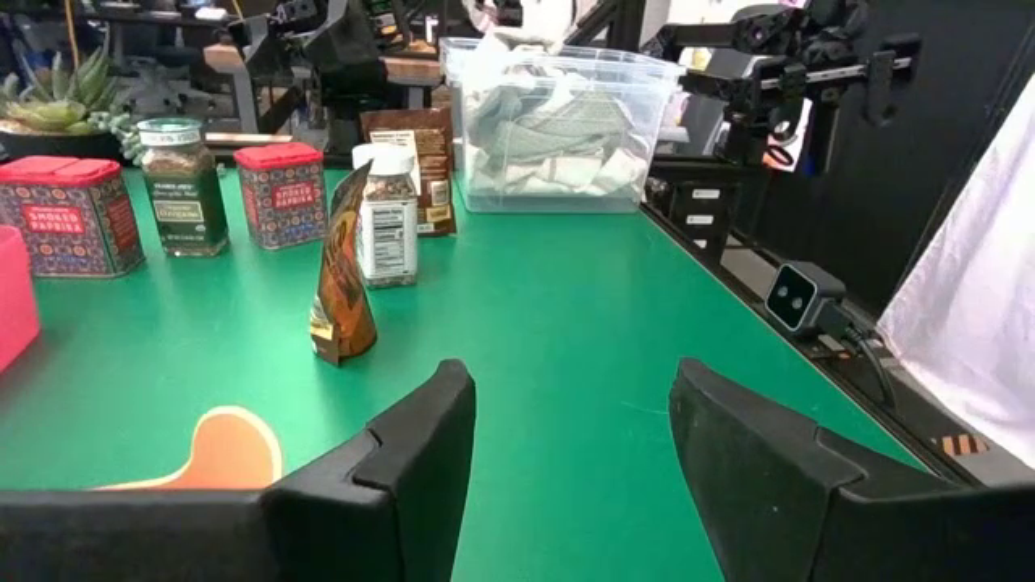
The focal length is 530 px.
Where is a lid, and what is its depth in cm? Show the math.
Location: (393, 159)
Edges: (353, 160), (413, 160)
Apparent size = 413 − 353 = 60 px
Actual size ≈ 4.6 cm
Distance = focal length × actual size ÷ apparent size = 530 × 4.6 ÷ 60 = 40.6 cm
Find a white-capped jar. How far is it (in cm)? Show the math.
Location: (385, 231)
Edges: (383, 143), (389, 286)
Apparent size = √((389 − 383)² + (286 − 143)²) = 143 px
Actual size ≈ 11.2 cm
Distance = focal length × actual size ÷ apparent size = 530 × 11.2 ÷ 143 = 41.5 cm
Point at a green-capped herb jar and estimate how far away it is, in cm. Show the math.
Location: (178, 162)
Edges: (169, 119), (196, 255)
Apparent size = √((196 − 169)² + (255 − 119)²) = 139 px
Actual size ≈ 11.2 cm
Distance = focal length × actual size ÷ apparent size = 530 × 11.2 ÷ 139 = 42.7 cm
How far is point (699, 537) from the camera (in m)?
0.241
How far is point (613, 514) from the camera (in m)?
0.248
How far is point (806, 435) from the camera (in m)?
0.070
